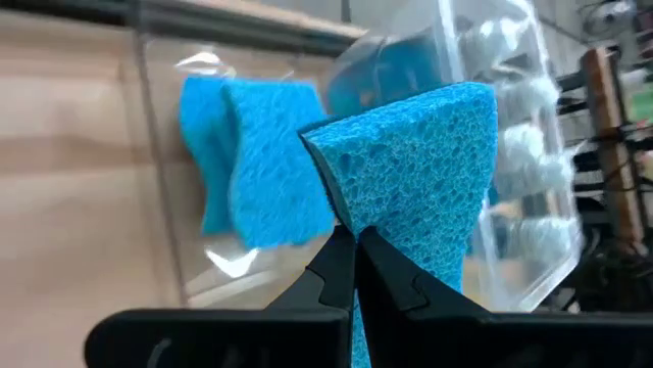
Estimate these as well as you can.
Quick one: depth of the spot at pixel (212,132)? roughly 22.6 centimetres
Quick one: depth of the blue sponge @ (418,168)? roughly 10.2 centimetres
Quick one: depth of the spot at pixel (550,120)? roughly 29.2 centimetres
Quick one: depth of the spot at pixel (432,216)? roughly 11.0 centimetres
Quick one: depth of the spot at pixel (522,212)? roughly 26.8 centimetres
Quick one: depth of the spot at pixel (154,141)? roughly 23.2 centimetres
